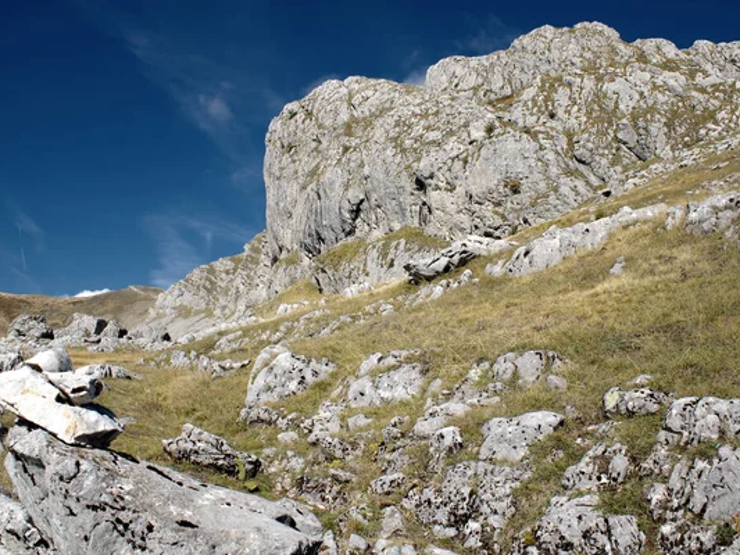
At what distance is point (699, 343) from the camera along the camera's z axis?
45.6 ft

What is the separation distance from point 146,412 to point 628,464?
19.6 m

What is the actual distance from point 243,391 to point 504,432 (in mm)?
15109

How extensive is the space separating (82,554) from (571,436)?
36.4 ft

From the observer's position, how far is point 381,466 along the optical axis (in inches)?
542

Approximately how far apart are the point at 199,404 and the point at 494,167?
223 feet

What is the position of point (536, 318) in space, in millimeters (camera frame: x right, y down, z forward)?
(7803, 1920, 20945)

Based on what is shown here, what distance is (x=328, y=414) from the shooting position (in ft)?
59.2

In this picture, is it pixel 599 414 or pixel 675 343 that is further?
pixel 675 343

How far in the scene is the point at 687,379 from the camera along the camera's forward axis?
12017 mm

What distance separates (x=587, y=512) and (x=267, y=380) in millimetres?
15803

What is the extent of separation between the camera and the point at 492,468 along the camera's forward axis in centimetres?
1146

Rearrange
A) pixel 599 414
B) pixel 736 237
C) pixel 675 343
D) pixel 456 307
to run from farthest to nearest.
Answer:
pixel 456 307 > pixel 736 237 > pixel 675 343 > pixel 599 414

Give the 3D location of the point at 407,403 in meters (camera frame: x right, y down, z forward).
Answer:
(1.44, 4.78, 17.16)

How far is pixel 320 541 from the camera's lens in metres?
9.99

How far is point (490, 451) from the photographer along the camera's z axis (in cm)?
1207

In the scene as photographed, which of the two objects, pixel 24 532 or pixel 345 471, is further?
pixel 345 471

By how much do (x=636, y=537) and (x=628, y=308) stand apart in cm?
1265

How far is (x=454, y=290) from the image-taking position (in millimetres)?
32737

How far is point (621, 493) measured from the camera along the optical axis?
364 inches

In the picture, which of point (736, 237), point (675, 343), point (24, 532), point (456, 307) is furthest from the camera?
point (456, 307)

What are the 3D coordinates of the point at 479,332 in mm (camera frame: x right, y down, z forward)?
(5225, 2611, 21350)

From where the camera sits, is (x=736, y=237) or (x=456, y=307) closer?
(x=736, y=237)
